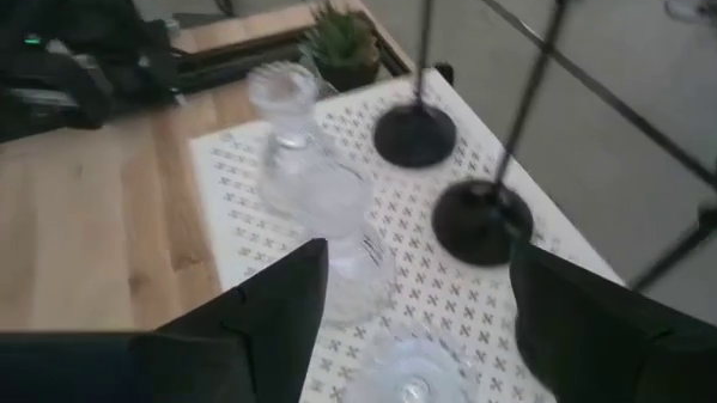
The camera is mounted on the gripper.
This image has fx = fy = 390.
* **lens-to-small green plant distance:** 19.8 inches
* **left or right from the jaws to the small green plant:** left
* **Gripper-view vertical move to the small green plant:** up
